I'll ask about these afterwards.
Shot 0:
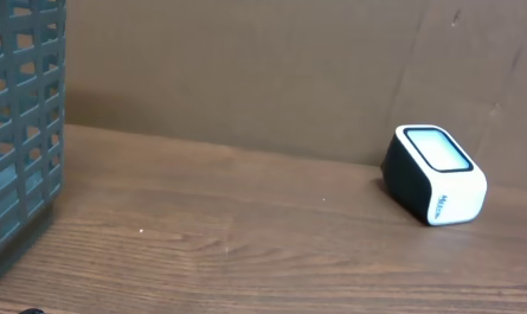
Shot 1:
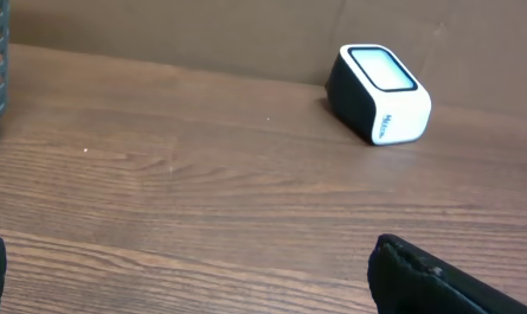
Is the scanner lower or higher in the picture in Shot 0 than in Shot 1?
Lower.

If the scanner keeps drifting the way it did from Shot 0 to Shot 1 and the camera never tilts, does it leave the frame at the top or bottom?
Top.

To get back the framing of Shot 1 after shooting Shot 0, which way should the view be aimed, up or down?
Down.

